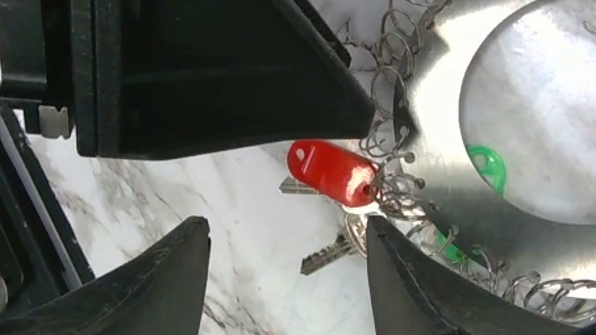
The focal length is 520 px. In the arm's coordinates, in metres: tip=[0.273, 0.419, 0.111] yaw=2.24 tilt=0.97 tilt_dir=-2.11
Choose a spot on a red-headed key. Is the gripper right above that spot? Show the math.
Red-headed key: pixel (338, 174)
Going straight down, the gripper lands at: (387, 204)
Offset right in the picture: about -0.021 m
Offset up in the picture: about 0.014 m
Picture right, in the arm's axes = (cos(yaw), sin(yaw)) = (cos(2.24), sin(2.24)) = (-0.620, 0.784)
Picture up, in the arm's axes = (-sin(yaw), cos(yaw)) = (-0.784, -0.620)
Move = offset right * picture right + offset up * picture up = -0.021 * (-0.620, 0.784) + 0.014 * (-0.784, -0.620) = (0.002, -0.025) m
Target = tip + move = (0.273, 0.419) + (0.002, -0.025) = (0.275, 0.394) m
Length of the move = sqrt(0.002^2 + (-0.025)^2) = 0.025 m
Lined up (within 0.02 m)? 0.025 >= 0.02, so no
